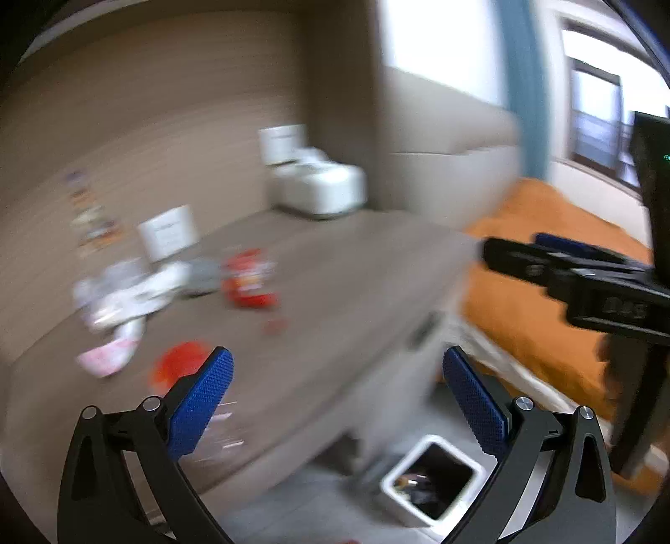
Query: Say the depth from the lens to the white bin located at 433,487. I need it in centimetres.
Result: 60.2 centimetres.
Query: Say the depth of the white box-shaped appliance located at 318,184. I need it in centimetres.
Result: 44.5 centimetres.
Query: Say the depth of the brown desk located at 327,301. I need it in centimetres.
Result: 30.6 centimetres.
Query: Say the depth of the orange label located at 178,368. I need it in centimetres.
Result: 18.7 centimetres.
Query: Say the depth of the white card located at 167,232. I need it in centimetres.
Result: 41.9 centimetres.
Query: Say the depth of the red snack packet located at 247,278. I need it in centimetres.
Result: 29.9 centimetres.
